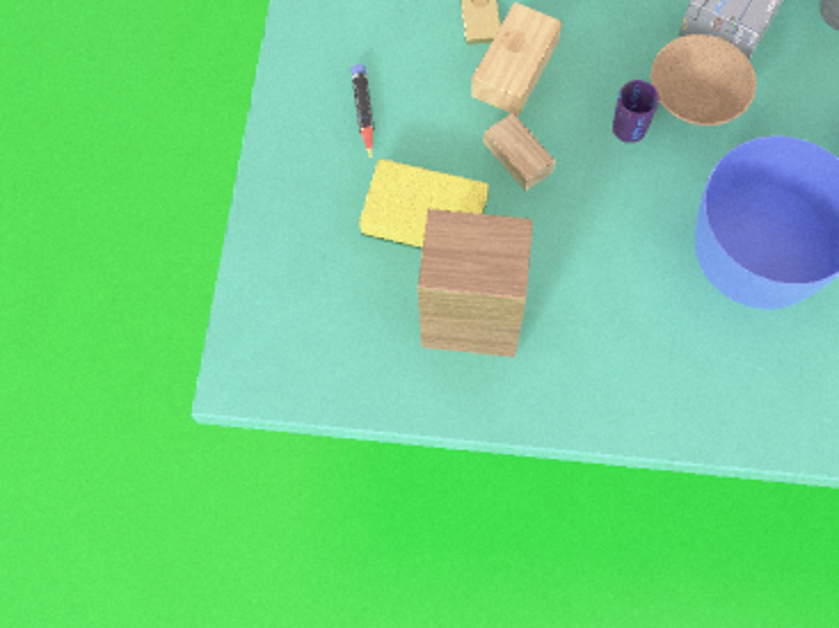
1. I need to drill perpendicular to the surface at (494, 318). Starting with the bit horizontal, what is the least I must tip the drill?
0°
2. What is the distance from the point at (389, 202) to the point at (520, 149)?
12.6cm
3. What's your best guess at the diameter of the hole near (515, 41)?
2.4cm
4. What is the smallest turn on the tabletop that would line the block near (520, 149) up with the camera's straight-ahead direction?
33°
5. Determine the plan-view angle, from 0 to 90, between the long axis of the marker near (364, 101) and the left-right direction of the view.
82°
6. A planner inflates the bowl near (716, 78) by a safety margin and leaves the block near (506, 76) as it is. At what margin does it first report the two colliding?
9.2cm
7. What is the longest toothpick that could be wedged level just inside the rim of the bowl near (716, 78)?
8.9cm
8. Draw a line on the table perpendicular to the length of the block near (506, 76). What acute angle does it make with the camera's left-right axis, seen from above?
31°
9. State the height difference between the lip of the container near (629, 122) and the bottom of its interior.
5.5cm
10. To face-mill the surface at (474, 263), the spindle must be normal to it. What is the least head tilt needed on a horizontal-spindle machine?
90°
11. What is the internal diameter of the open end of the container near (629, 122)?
3.2cm
